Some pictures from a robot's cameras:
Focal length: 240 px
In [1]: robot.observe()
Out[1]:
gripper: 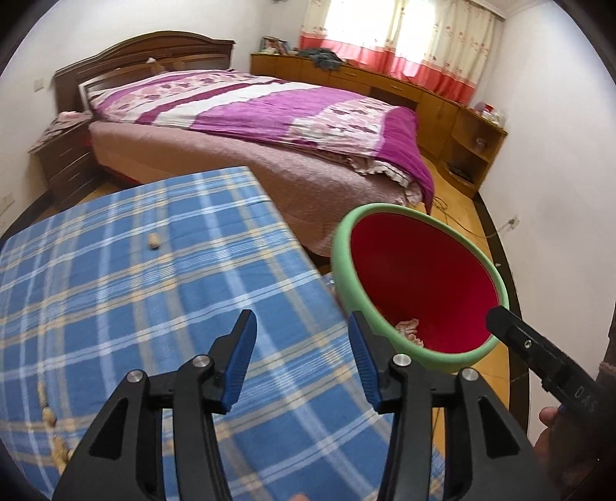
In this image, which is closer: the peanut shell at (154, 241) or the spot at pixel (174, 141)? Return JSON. {"answer": "peanut shell at (154, 241)"}
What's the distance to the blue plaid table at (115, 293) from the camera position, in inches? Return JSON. {"answer_in": 7.5}
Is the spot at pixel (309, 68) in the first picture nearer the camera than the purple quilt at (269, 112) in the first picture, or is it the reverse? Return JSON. {"answer": "purple quilt at (269, 112) in the first picture"}
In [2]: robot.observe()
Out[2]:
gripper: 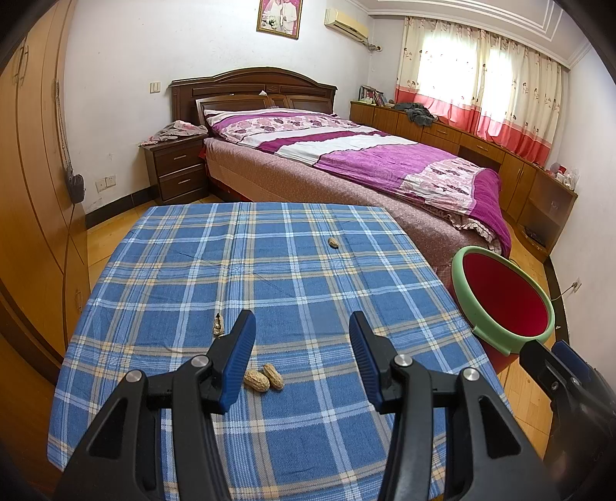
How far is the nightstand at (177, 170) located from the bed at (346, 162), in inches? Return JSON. {"answer_in": 48.1}
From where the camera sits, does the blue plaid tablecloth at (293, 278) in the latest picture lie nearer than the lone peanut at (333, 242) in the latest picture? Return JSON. {"answer": true}
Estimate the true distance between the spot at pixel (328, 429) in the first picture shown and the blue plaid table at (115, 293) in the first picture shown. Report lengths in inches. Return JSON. {"answer_in": 9.6}
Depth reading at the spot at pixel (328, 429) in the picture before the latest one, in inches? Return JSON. {"answer_in": 5.9}
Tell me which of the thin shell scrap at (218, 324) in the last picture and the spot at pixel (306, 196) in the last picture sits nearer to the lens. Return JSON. {"answer": "thin shell scrap at (218, 324) in the last picture"}
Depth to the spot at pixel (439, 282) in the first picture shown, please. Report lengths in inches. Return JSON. {"answer_in": 14.2}
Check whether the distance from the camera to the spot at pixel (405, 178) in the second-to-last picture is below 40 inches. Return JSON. {"answer": true}
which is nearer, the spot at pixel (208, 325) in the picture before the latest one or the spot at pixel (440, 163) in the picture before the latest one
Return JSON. {"answer": "spot at pixel (208, 325) in the picture before the latest one"}
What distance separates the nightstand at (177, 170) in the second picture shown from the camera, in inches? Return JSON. {"answer_in": 57.6}
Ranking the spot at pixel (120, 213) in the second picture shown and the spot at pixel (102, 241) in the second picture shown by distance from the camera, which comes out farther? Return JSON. {"answer": "spot at pixel (120, 213) in the second picture shown"}
